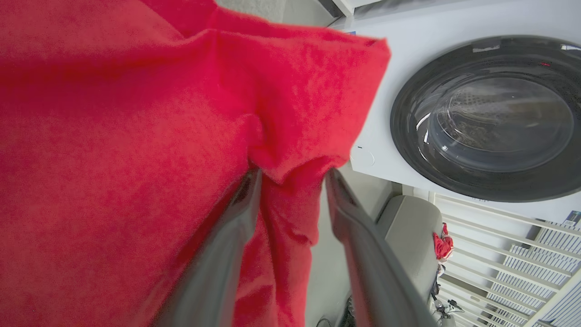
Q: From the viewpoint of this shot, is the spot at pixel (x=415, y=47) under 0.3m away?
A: No
